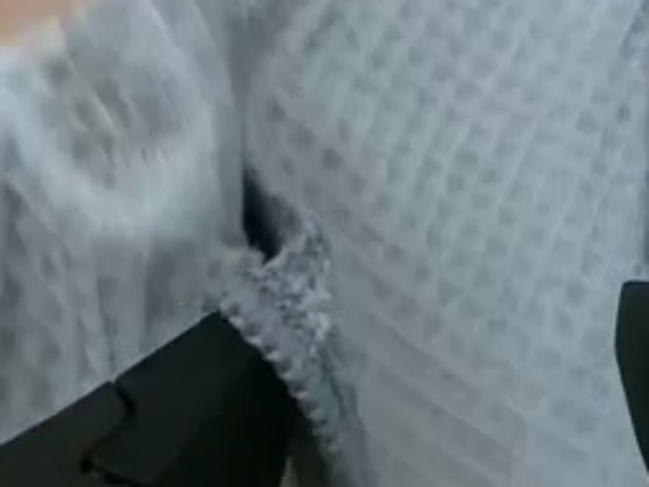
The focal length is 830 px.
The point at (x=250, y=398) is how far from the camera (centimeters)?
8.2 centimeters
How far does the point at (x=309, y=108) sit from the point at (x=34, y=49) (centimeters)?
5.1 centimeters
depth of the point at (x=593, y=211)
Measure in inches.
7.4 inches
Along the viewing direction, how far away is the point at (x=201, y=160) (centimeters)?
14.5 centimeters
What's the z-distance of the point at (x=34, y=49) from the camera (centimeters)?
14.4 centimeters
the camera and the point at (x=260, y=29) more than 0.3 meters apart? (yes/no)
no
